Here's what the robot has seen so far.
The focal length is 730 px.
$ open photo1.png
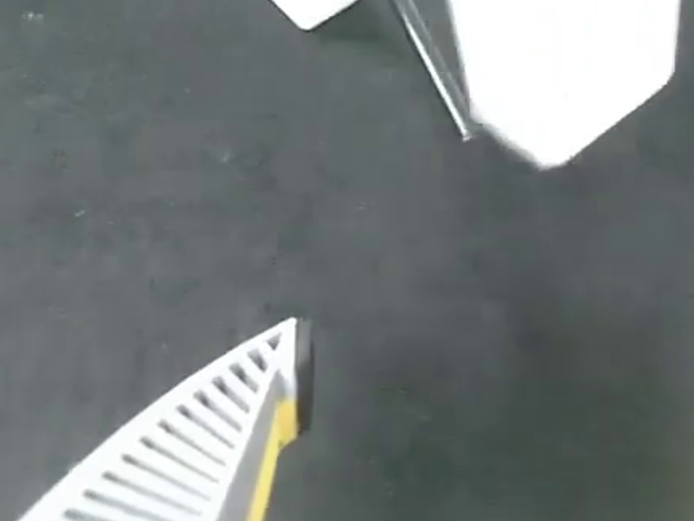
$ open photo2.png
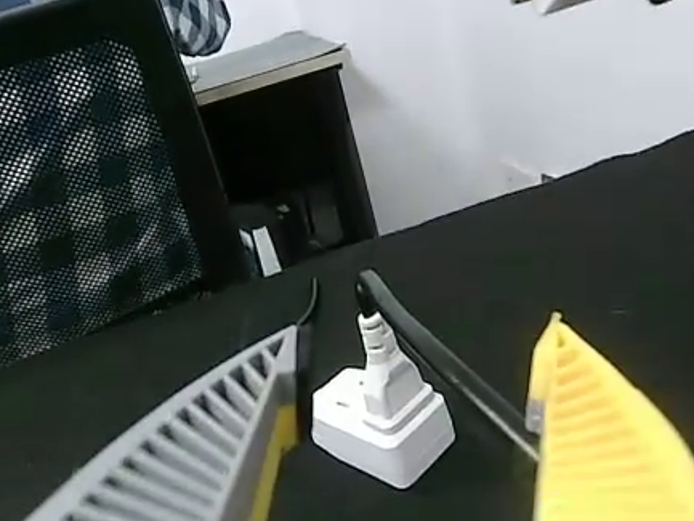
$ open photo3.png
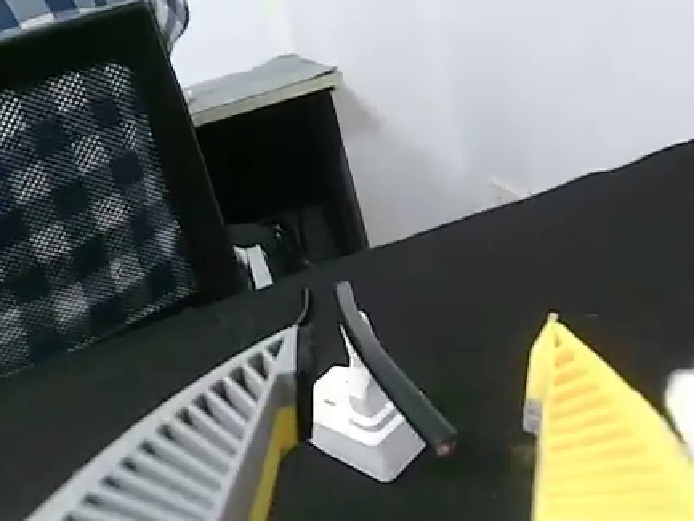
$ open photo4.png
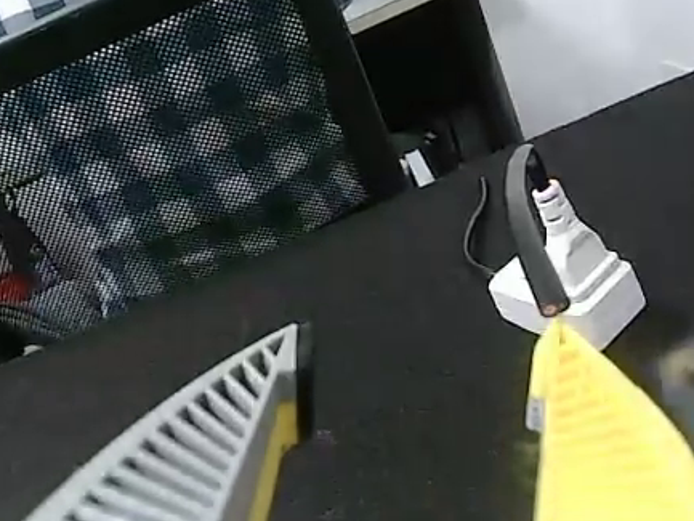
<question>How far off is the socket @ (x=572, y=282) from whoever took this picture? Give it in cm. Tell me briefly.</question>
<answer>Somewhere near 23.5 cm.</answer>
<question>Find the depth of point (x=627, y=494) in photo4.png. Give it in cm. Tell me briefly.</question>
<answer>Estimated at 9.3 cm.</answer>
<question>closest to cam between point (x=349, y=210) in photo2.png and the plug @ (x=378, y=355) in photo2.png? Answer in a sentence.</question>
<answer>It looks like the plug @ (x=378, y=355) in photo2.png is nearer.</answer>
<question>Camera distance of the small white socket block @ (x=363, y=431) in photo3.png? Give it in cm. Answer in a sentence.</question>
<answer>The camera is 24.7 cm from the small white socket block @ (x=363, y=431) in photo3.png.</answer>
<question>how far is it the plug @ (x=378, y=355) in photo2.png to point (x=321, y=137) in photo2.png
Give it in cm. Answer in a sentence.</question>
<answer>I get 135.6 cm.</answer>
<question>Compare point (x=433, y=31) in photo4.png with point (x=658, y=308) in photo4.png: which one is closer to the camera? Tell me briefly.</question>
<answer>Point (x=658, y=308) in photo4.png.</answer>
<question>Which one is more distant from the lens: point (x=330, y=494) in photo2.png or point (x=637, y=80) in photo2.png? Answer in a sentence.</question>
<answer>Point (x=637, y=80) in photo2.png is more distant.</answer>
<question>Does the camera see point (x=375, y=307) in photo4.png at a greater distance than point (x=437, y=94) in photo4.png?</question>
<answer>no</answer>
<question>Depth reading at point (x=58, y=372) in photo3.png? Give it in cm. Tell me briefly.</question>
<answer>About 39.0 cm from the camera.</answer>
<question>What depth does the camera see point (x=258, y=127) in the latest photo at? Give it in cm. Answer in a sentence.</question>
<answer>The camera is 57.3 cm from point (x=258, y=127) in the latest photo.</answer>
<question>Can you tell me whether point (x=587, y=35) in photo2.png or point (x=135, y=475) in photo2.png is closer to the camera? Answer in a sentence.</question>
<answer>It looks like point (x=135, y=475) in photo2.png is nearer.</answer>
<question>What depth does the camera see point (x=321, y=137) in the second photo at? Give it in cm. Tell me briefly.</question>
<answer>Somewhere near 154.4 cm.</answer>
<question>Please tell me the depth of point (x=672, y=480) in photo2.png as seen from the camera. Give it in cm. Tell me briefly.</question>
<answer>About 9.5 cm from the camera.</answer>
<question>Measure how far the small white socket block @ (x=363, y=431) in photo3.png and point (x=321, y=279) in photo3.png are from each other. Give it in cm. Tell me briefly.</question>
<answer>Approximately 17.2 cm.</answer>
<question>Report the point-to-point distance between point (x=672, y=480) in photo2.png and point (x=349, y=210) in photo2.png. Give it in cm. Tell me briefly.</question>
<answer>Roughly 153.8 cm in a straight line.</answer>
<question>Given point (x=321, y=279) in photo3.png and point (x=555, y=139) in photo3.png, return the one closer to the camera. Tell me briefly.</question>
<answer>Point (x=321, y=279) in photo3.png.</answer>
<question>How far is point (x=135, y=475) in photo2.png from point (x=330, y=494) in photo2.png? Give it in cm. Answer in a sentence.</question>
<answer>It's about 16.1 cm.</answer>
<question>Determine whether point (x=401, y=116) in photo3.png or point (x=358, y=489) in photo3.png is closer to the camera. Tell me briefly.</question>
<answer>Point (x=358, y=489) in photo3.png, by the look of it.</answer>
